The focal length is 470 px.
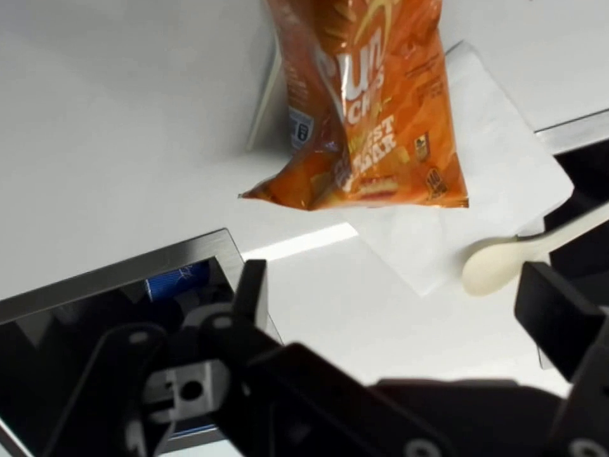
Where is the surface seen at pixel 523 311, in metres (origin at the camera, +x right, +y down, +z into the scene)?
(0.074, 0.028, 0.158)

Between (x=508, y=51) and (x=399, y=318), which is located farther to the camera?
(x=399, y=318)

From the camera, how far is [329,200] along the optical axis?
0.206m

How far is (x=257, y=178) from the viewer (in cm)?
30.2

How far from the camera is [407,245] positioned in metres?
0.313

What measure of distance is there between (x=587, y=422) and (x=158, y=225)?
0.289 m

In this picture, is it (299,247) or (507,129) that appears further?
(299,247)

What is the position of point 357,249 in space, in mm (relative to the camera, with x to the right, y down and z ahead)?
(36, 15, 319)

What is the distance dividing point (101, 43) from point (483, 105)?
0.743ft

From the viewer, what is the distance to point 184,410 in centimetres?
11.4

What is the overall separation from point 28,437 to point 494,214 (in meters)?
0.457

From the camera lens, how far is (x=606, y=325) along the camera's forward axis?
117 millimetres

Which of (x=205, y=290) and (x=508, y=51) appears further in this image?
(x=205, y=290)

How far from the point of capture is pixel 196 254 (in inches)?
12.97

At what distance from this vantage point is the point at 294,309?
0.345m

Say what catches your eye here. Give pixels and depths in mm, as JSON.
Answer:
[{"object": "smooth white counter", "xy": [84, 158], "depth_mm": 304}]

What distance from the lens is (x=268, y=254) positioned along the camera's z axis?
0.326 meters

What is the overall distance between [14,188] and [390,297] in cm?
27.0
